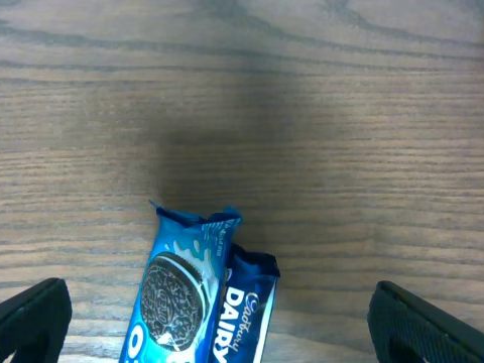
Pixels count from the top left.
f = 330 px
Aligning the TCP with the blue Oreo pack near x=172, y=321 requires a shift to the left.
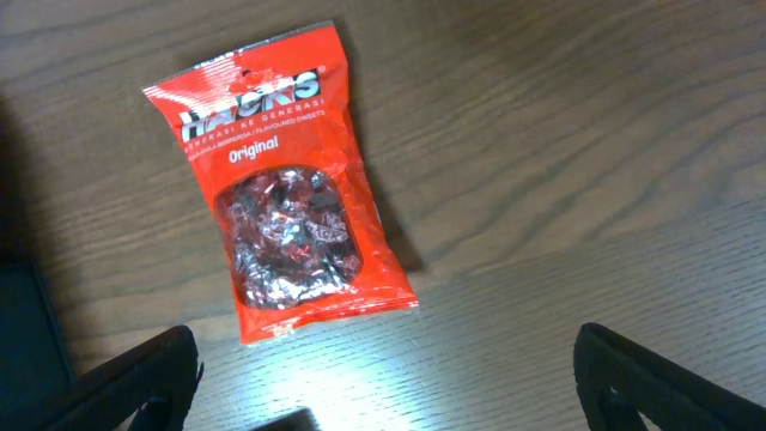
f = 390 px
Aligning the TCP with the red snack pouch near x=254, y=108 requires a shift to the left.
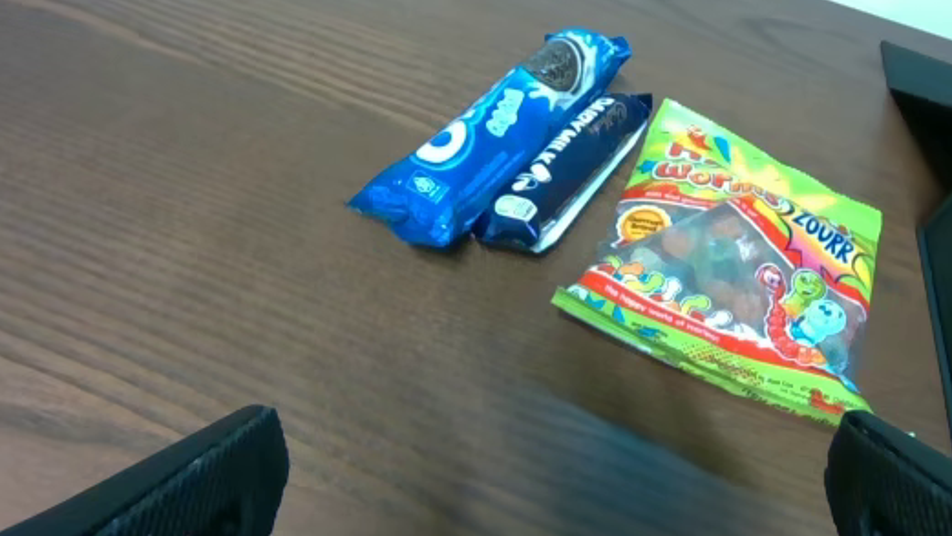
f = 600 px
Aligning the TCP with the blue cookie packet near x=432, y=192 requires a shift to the left.
